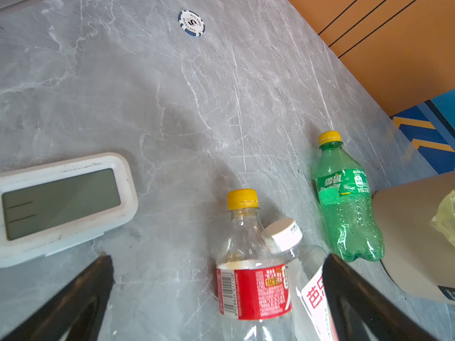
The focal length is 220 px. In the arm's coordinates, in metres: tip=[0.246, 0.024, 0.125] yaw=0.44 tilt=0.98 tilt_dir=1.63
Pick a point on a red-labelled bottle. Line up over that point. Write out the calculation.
Red-labelled bottle: at (251, 288)
Where the gripper would land: (149, 259)
Offset right in the picture ≈ 0.066 m
Offset up in the picture ≈ -0.019 m
Picture right, in the arm's axes = (cos(yaw), sin(yaw)) = (cos(0.44), sin(0.44)) = (0.905, 0.426)
Picture up, in the arm's axes = (-sin(yaw), cos(yaw)) = (-0.426, 0.905)
Move = offset right × picture right + offset up × picture up = 0.066 × (0.905, 0.426) + (-0.019) × (-0.426, 0.905) = (0.068, 0.011) m
New position = tip + move = (0.246, 0.024) + (0.068, 0.011) = (0.314, 0.035) m
Length of the move = √(0.068² + 0.011²) = 0.069 m
Already lined up (within 0.02 m)? 0.069 ≥ 0.02, so no
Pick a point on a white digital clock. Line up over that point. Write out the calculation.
White digital clock: at (54, 204)
Where the gripper would land: (149, 259)
Offset right in the picture ≈ -0.074 m
Offset up in the picture ≈ 0.034 m
Picture right, in the arm's axes = (cos(yaw), sin(yaw)) = (cos(0.44), sin(0.44)) = (0.905, 0.426)
Picture up, in the arm's axes = (-sin(yaw), cos(yaw)) = (-0.426, 0.905)
Move = offset right × picture right + offset up × picture up = -0.074 × (0.905, 0.426) + 0.034 × (-0.426, 0.905) = (-0.081, -0.001) m
New position = tip + move = (0.246, 0.024) + (-0.081, -0.001) = (0.165, 0.023) m
Length of the move = √((-0.081)² + (-0.001)²) = 0.081 m
Already lined up (within 0.02 m)? 0.081 ≥ 0.02, so no
